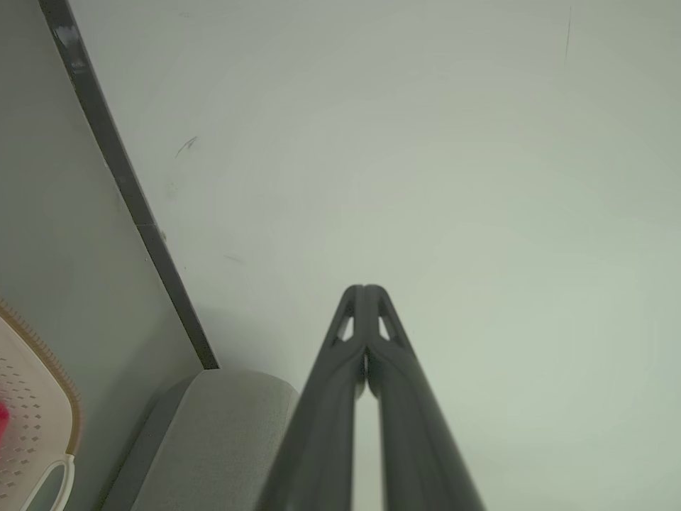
<question>Which sits further from the lens, point column 176, row 168 or point column 496, row 165?</question>
<answer>point column 176, row 168</answer>
<question>Not the pixel distance, the real one: how far is point column 496, row 165 from point column 332, row 20 (centimeters)? No need to be exact.</question>
<answer>approximately 27cm</answer>
<question>Guess how far point column 565, row 250 is from the lens. In centimeters, please. No need to be exact.</question>
<answer>approximately 49cm</answer>
<question>Which is the closer of the two, point column 557, row 282 or point column 401, row 105?</question>
<answer>point column 401, row 105</answer>
